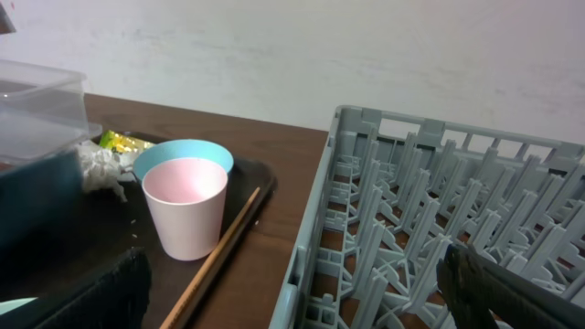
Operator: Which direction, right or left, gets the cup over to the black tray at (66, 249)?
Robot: Left.
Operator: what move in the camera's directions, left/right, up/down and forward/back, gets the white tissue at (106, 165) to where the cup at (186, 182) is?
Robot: Right: 12.4 cm, down: 1.6 cm and back: 6.7 cm.
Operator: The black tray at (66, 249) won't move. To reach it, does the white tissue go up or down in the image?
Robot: Down.
